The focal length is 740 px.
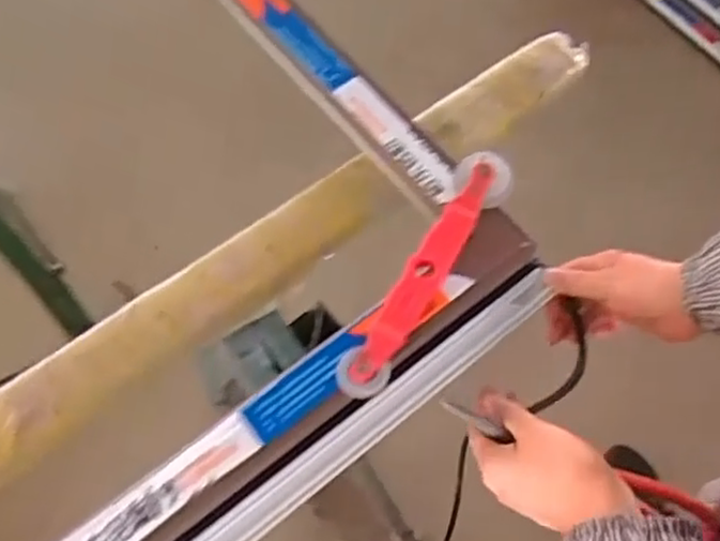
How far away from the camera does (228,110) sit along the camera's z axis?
6.043ft

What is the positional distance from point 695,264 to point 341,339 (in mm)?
249

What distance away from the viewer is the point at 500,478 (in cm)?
47.6

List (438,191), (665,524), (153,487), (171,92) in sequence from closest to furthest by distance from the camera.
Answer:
(665,524)
(153,487)
(438,191)
(171,92)

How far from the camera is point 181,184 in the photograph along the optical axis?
1983mm

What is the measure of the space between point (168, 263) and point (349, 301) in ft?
4.43

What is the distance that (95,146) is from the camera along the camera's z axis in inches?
71.53

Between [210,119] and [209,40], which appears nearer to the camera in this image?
[209,40]

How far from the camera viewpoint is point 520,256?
0.53 meters

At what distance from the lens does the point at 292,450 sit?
489 millimetres

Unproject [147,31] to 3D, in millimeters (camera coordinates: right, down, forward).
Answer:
(-428, -484, 1548)

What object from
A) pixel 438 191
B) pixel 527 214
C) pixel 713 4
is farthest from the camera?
pixel 527 214

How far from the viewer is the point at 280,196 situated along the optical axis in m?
2.21

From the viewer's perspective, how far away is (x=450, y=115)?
0.68m

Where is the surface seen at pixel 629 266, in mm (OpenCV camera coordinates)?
(204, -3, 545)

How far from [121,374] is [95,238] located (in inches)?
59.05

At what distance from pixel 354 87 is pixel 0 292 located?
1.13 m

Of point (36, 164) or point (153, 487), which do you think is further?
point (36, 164)

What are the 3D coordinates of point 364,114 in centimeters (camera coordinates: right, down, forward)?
(0.4, -12.2, 58.1)

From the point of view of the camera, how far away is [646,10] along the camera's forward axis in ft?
5.35

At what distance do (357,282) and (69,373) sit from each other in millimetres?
381

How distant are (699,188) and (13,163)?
5.297 feet
